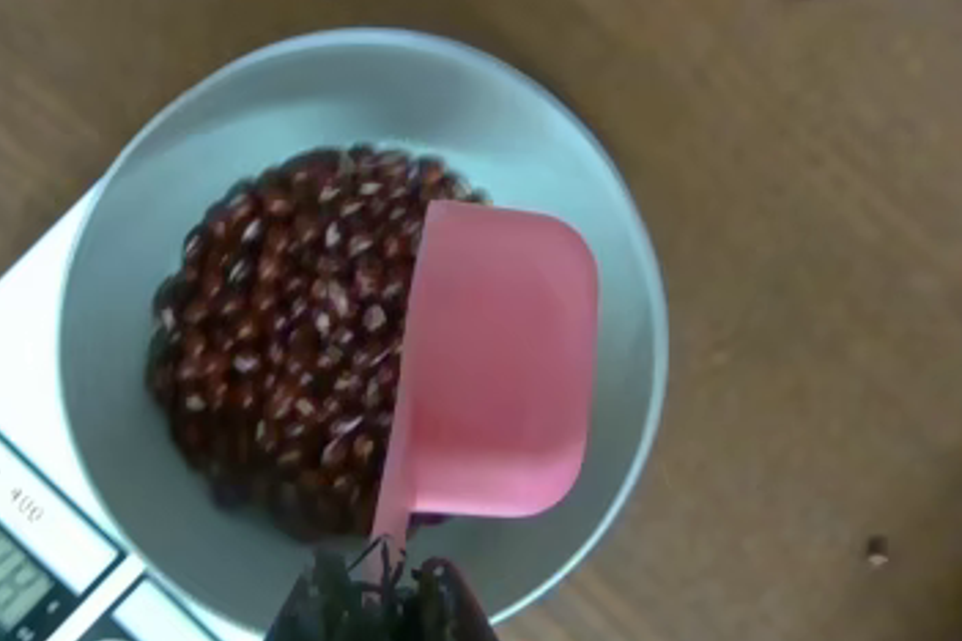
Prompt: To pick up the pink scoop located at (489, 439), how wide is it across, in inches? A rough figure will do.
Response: Approx. 1 in.

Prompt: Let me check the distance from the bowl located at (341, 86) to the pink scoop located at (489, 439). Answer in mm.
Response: Approx. 101 mm.

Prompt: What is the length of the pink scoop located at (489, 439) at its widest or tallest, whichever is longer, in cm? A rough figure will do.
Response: Approx. 4 cm.

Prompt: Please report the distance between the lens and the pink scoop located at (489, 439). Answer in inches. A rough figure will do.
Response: Approx. 4 in.

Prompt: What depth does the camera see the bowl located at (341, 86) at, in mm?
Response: Approx. 190 mm.

